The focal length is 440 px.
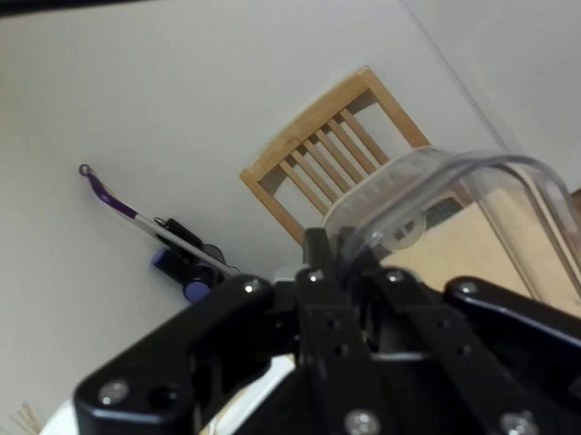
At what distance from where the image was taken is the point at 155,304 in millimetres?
1262

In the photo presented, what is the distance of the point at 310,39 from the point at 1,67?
0.866 m

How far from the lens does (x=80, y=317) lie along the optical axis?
3.380ft

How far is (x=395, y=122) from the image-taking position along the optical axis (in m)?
1.239

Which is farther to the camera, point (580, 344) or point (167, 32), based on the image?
point (167, 32)

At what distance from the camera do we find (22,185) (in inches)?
44.03

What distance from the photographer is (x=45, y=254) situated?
3.450 feet

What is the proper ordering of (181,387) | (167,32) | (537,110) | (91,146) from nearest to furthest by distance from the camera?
(181,387) < (167,32) < (91,146) < (537,110)

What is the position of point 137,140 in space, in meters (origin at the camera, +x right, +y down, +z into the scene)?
(-0.458, -0.231, 1.299)

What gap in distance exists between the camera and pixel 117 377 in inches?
3.39

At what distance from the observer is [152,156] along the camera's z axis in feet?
4.348

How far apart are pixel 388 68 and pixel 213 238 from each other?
74.6 centimetres

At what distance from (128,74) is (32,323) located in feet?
2.303

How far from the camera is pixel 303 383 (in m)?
0.090

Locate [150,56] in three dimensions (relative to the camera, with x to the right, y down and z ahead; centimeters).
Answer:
(-38.2, -44.2, 118.9)

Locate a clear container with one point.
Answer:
[503, 239]

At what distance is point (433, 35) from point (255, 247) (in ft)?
2.666

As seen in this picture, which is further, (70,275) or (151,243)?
(151,243)
